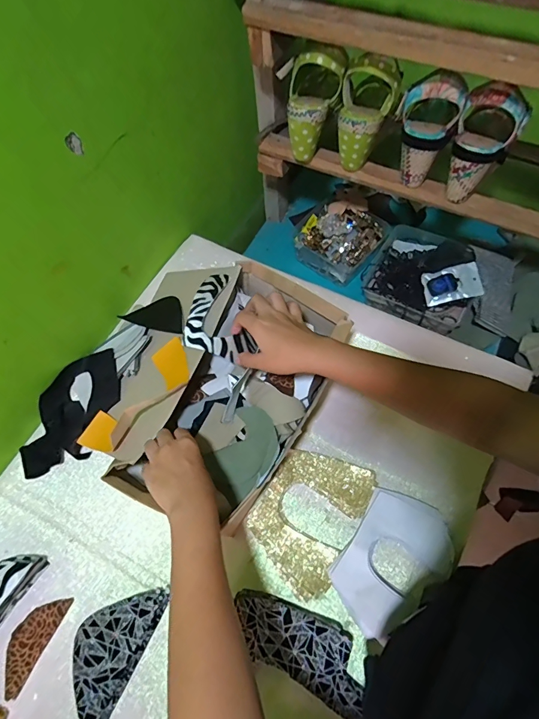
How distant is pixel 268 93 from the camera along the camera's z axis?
68.9 cm

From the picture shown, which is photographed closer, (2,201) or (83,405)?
(2,201)

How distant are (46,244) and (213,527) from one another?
1.326 feet

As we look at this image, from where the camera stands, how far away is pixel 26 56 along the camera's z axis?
15.99 inches

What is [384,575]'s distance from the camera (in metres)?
0.51

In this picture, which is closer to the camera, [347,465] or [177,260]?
[347,465]

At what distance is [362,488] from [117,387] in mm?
380

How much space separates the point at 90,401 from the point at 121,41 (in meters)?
0.47

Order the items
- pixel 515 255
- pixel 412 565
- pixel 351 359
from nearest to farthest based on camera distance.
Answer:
pixel 351 359 < pixel 412 565 < pixel 515 255

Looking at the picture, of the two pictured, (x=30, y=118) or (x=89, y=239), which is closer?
(x=30, y=118)

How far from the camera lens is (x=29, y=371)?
54.7 centimetres

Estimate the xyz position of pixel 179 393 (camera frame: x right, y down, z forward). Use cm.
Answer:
(-11.9, 4.5, 52.7)

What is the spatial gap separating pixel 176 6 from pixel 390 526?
2.399 feet

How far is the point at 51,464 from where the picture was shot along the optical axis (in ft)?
1.88

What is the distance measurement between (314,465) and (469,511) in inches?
8.24

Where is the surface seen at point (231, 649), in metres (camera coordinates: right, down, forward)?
(-0.029, 0.222, 0.305)

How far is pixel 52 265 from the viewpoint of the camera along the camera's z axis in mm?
526

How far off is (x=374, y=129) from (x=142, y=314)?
45.1 cm

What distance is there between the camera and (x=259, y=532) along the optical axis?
0.52 m

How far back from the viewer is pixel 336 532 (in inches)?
20.68

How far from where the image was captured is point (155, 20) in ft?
1.67

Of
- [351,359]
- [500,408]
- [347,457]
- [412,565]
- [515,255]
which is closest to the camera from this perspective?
[500,408]

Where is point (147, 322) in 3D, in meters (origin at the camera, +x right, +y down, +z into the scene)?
(-0.196, -0.059, 0.637)
